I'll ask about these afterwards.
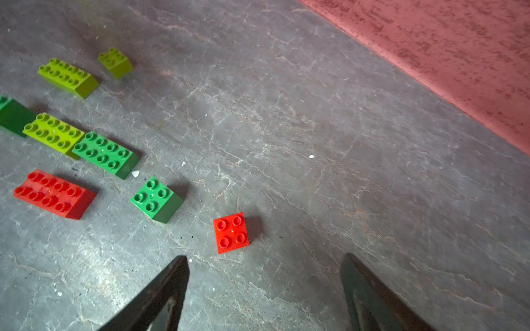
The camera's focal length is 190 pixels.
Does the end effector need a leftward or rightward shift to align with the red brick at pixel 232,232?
Left

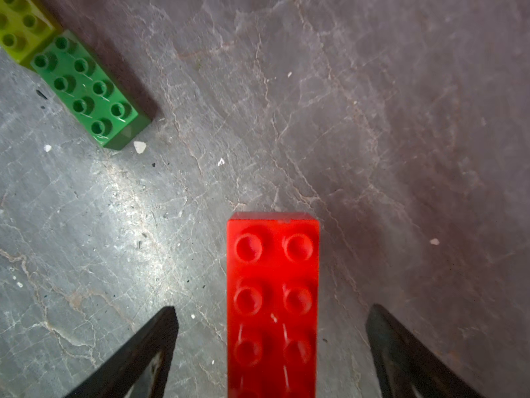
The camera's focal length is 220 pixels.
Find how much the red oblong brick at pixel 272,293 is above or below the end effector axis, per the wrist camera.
Up by 28 mm

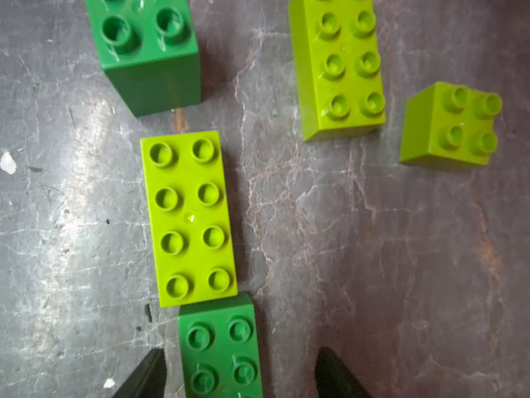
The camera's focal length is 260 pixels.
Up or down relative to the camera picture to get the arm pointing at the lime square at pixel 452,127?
Up

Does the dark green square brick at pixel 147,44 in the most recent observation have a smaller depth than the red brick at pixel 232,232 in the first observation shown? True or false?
True

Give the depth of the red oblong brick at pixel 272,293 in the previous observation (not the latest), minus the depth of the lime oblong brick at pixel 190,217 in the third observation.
-30 mm

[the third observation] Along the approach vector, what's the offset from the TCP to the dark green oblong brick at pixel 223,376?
About 6 mm

